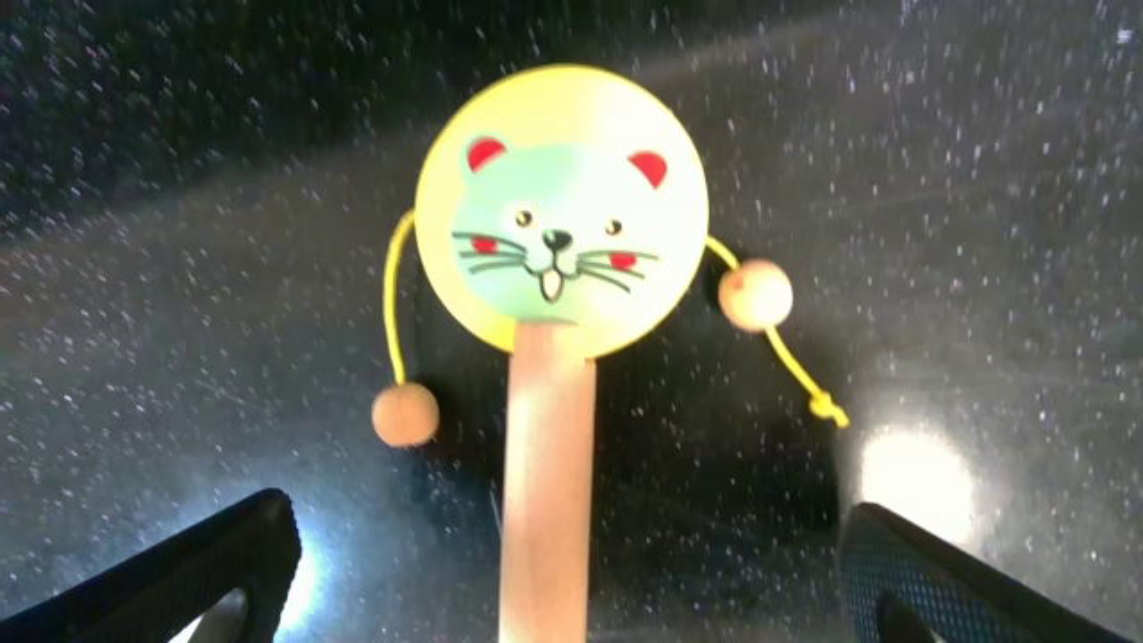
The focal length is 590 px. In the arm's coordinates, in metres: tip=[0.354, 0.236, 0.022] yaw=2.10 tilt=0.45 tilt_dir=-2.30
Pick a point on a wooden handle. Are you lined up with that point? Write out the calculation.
Wooden handle: pixel (543, 501)
Spot straight below the gripper: (570, 506)
Error right in the image ≈ -0.003 m
Error up in the image ≈ 0.002 m
Image right, in the arm's axes = (cos(yaw), sin(yaw)) = (cos(2.10), sin(2.10)) = (-0.505, 0.863)
Image up, in the arm's axes = (-sin(yaw), cos(yaw)) = (-0.863, -0.505)
Move = error right · image right + error up · image up = -0.003 · (-0.505, 0.863) + 0.002 · (-0.863, -0.505) = (0.000, -0.004) m
New position = tip + move = (0.354, 0.236) + (0.000, -0.004) = (0.354, 0.232) m
Distance to move = √(0.000² + (-0.004)²) = 0.004 m
Lined up (within 0.02 m)? 0.004 < 0.02, so yes
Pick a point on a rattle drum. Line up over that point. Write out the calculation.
Rattle drum: pixel (556, 242)
Spot straight below the gripper: (570, 506)
Error right in the image ≈ -0.003 m
Error up in the image ≈ 0.044 m
Image right, in the arm's axes = (cos(yaw), sin(yaw)) = (cos(2.10), sin(2.10)) = (-0.505, 0.863)
Image up, in the arm's axes = (-sin(yaw), cos(yaw)) = (-0.863, -0.505)
Move = error right · image right + error up · image up = -0.003 · (-0.505, 0.863) + 0.044 · (-0.863, -0.505) = (-0.036, -0.025) m
New position = tip + move = (0.354, 0.236) + (-0.036, -0.025) = (0.318, 0.211) m
Distance to move = √((-0.036)² + (-0.025)²) = 0.044 m
Lined up before the move (within 0.02 m)? 0.044 ≥ 0.02, so no
